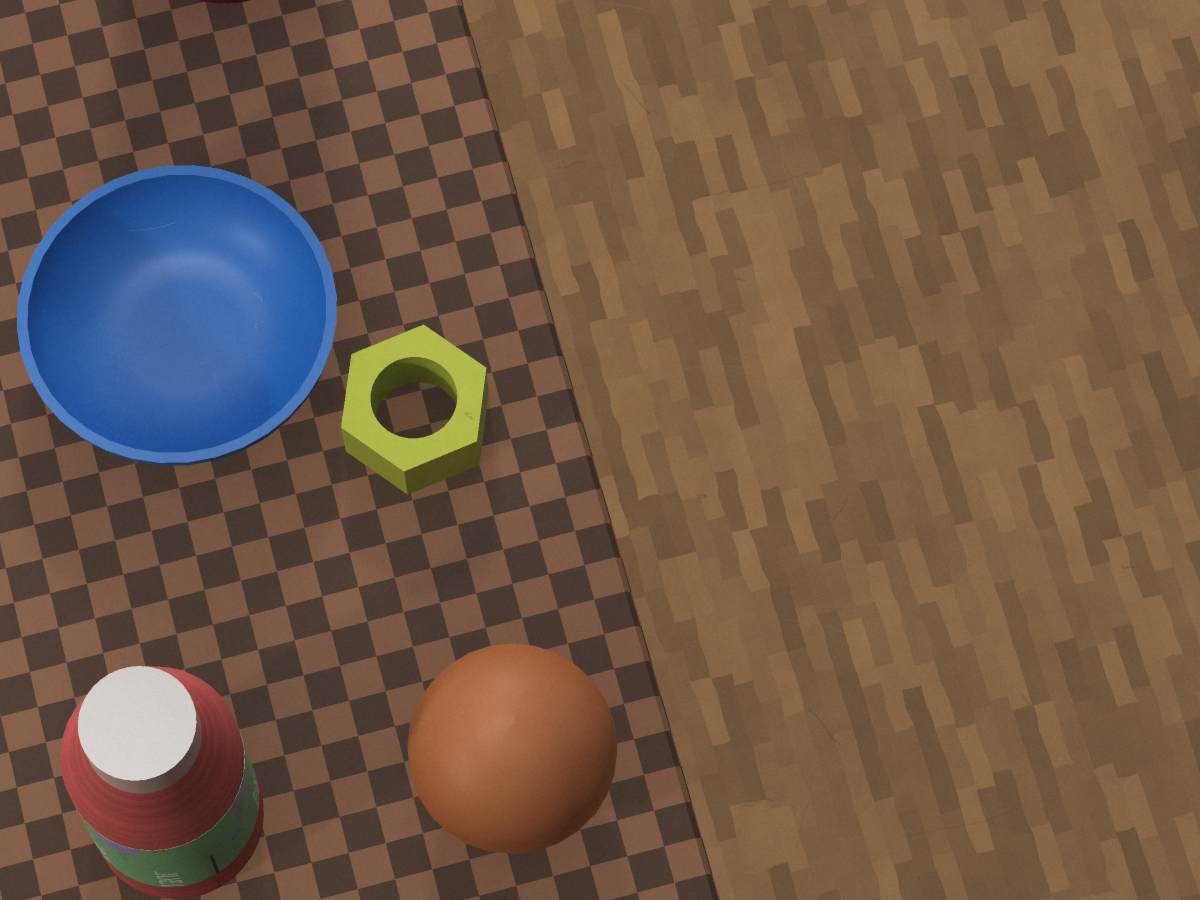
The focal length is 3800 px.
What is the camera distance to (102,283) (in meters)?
1.099

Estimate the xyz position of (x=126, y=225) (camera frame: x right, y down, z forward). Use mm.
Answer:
(-137, -65, 1099)

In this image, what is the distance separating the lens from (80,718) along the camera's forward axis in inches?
37.89

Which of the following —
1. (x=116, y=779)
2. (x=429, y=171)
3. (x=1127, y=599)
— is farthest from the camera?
(x=1127, y=599)

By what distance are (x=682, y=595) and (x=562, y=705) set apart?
764 mm

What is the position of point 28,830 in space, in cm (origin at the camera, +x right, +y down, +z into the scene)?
(-15.8, 10.5, 105.1)

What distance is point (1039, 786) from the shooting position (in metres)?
1.739

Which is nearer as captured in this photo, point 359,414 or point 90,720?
point 90,720

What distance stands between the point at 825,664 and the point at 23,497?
2.400ft

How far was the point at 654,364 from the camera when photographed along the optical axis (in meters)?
1.809

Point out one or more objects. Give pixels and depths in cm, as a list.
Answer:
- bottle (163, 781): 96.4 cm
- bowl (177, 315): 109.8 cm

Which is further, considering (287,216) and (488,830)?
(287,216)

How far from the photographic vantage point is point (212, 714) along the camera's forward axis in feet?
3.228

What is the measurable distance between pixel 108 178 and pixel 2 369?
66mm

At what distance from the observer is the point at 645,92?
1857 millimetres

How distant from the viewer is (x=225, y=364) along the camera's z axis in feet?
3.585

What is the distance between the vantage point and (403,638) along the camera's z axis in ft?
3.508

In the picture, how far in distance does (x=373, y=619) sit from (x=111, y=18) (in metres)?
0.205
